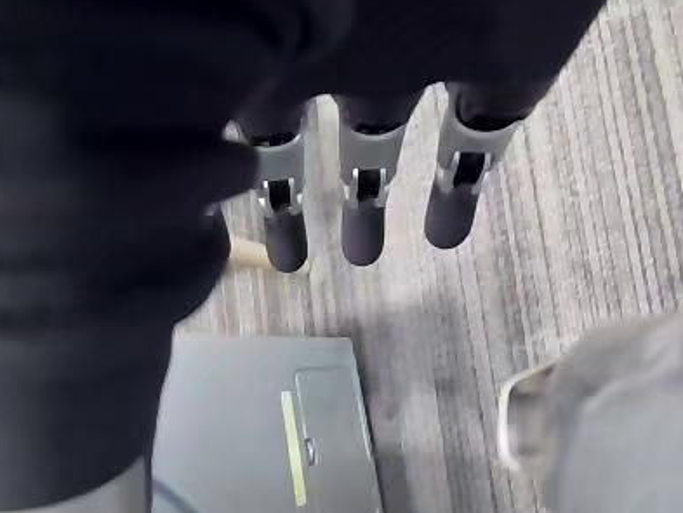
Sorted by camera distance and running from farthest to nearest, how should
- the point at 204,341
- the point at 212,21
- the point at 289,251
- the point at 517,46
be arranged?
the point at 204,341, the point at 289,251, the point at 517,46, the point at 212,21

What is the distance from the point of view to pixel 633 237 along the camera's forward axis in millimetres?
490

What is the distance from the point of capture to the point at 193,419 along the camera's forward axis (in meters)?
0.36

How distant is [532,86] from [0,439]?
10.4cm

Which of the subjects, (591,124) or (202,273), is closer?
(202,273)

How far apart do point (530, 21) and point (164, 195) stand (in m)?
0.06

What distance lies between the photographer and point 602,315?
1.594 feet

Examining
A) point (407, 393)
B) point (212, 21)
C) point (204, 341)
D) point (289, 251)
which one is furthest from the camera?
point (407, 393)

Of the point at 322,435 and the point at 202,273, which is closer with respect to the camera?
the point at 202,273

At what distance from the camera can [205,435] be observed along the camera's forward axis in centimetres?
36.4

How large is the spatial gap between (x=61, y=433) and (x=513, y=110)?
11.0 centimetres

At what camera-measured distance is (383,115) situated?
0.14 metres

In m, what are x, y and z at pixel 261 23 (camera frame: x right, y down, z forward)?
(-0.008, -0.023, 0.058)

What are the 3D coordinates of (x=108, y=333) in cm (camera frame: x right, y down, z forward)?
(-2.6, 0.8, 5.8)

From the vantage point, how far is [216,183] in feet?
0.21

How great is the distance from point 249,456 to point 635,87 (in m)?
0.44

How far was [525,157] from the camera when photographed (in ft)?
1.80

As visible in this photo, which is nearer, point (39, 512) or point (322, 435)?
point (39, 512)

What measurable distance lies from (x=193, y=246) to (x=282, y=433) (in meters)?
0.39

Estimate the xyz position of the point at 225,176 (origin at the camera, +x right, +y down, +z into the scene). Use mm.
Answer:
(-13, -9, 64)

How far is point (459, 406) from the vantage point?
0.52 m

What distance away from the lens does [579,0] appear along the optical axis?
0.09 m

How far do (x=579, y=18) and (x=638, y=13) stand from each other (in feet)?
1.68
